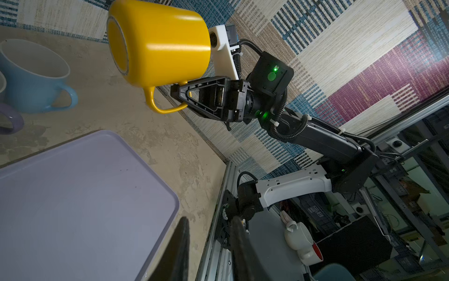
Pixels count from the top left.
Q: How far in the gripper's pointing direction does the light blue mug at pixel <35, 83> lie beyond the fingertips in inches? Answer in JSON.
A: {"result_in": 8.4}
Q: Does the light blue mug at pixel <35, 83> lie on the left-hand or right-hand side of the gripper? Answer in JSON.
A: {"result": "left"}
Q: Should the TCP slide left or right to align with the yellow mug at pixel <158, 36>? Answer in JSON.
A: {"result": "left"}
